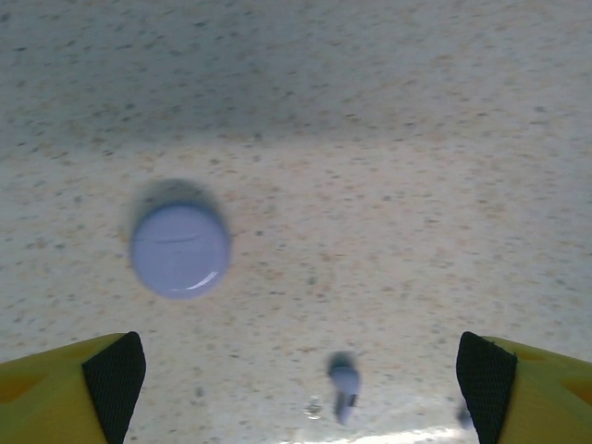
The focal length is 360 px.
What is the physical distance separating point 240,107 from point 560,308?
0.740 ft

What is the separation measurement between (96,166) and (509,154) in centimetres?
23.3

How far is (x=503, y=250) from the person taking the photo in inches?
8.41

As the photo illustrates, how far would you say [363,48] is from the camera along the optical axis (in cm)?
20.1

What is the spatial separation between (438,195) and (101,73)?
7.70 inches

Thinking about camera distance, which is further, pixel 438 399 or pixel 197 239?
pixel 438 399

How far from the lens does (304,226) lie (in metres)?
0.199

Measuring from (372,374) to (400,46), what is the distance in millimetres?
188

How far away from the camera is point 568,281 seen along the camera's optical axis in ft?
0.719

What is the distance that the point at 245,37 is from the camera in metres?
0.194

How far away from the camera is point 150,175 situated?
0.621ft

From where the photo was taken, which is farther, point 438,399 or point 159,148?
point 438,399

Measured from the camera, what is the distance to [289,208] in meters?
0.198

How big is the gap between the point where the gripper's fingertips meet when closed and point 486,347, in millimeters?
44

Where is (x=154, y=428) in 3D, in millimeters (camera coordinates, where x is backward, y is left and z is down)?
(-192, 76, 111)

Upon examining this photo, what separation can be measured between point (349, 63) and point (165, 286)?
0.505 ft

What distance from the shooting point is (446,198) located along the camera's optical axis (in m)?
0.209

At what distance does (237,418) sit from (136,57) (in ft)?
0.660

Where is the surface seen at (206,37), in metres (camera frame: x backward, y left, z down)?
(-0.191, 0.048, -0.098)

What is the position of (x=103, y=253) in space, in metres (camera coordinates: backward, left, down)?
(-0.187, 0.101, 0.017)

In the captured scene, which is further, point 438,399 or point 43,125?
point 438,399

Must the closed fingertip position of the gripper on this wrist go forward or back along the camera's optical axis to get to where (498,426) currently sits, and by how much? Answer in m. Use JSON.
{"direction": "back", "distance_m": 0.017}

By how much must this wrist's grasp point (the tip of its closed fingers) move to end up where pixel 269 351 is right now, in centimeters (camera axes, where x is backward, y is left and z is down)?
(-10.5, 1.6, 3.7)

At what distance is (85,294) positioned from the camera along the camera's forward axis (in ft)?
0.612

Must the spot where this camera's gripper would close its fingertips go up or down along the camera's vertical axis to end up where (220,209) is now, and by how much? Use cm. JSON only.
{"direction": "up", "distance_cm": 4.1}
